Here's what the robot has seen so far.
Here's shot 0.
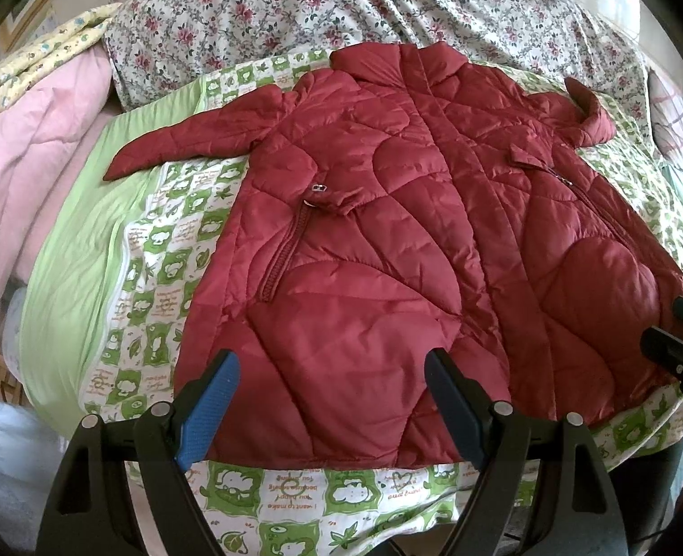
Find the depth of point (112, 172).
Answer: Roughly 15.1 inches
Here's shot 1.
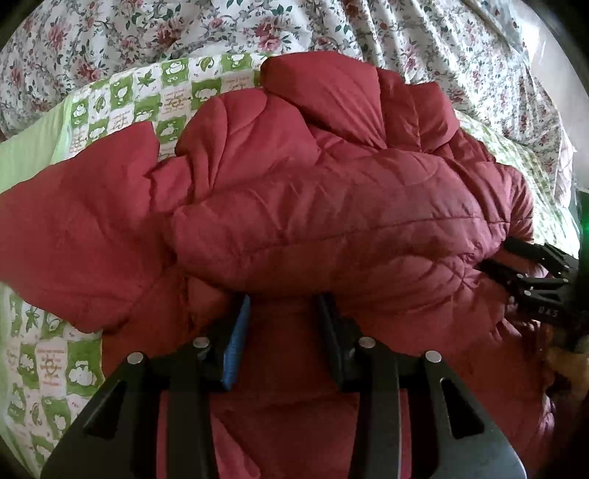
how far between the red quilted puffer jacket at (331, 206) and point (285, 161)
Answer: Roughly 2.3 inches
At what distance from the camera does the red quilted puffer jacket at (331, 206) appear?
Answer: Roughly 4.3 inches
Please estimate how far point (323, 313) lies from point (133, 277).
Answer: Roughly 3.9 inches
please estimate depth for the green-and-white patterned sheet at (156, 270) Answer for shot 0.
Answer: Roughly 10.5 inches
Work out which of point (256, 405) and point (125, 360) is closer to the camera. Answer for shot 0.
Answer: Point (256, 405)
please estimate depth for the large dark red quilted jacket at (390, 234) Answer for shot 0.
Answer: Roughly 9.2 inches
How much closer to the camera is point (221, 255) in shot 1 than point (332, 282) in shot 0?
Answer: 4.0 inches
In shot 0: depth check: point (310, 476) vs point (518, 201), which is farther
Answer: Point (518, 201)
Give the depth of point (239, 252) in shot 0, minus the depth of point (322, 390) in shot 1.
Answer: 5.2 inches
